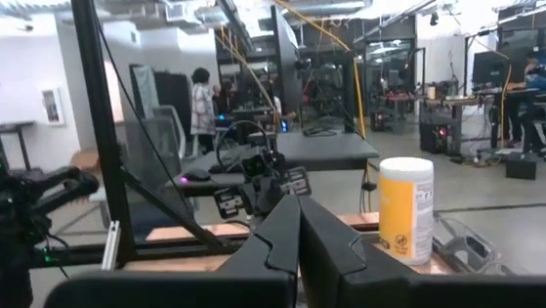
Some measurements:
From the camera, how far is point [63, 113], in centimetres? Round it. That's 476 centimetres.
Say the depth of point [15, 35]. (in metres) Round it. Roughly 4.49 metres from the viewpoint.
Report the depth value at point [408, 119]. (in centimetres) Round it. Around 556 centimetres.
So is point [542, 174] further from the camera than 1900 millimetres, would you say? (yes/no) Yes.
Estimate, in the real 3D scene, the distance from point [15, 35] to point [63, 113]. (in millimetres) roughly 1240 millimetres
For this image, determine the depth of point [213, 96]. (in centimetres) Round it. It's roughly 462 centimetres from the lens.
